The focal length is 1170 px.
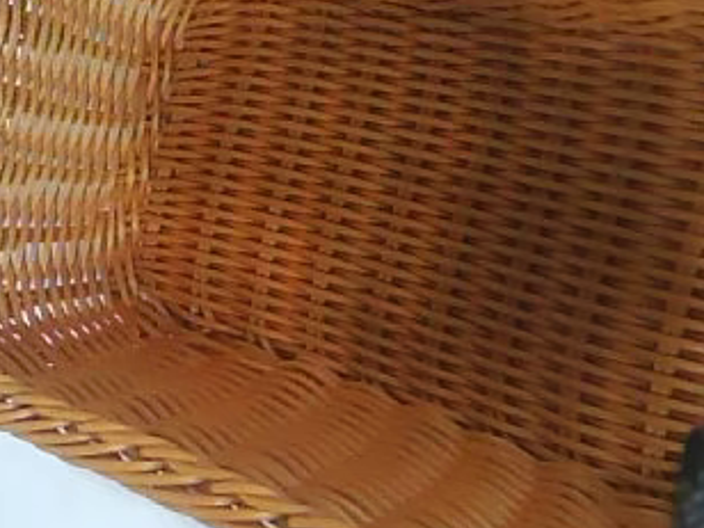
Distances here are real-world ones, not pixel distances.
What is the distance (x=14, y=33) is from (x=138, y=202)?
78 mm

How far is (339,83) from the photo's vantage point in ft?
1.23

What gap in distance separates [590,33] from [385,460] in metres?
0.13

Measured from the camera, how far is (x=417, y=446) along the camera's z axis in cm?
32.4

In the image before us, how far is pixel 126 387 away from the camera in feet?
1.09

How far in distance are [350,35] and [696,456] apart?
0.27 meters

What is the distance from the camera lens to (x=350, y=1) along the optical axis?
0.38m

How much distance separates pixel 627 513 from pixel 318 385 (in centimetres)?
9.3

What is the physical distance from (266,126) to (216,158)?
2.2 cm

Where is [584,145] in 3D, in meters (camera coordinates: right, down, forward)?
(0.065, -0.034, 0.335)

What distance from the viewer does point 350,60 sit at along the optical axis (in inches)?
14.68

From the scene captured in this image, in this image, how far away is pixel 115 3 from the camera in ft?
1.25

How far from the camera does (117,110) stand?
0.39 m

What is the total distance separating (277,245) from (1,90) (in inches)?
3.95

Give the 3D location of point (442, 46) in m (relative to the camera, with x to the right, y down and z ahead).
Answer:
(0.027, -0.067, 0.358)

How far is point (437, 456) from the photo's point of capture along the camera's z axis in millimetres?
320

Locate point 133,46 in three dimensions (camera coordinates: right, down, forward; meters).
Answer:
(-0.075, -0.074, 0.392)

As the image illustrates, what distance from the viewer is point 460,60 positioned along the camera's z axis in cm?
35.5
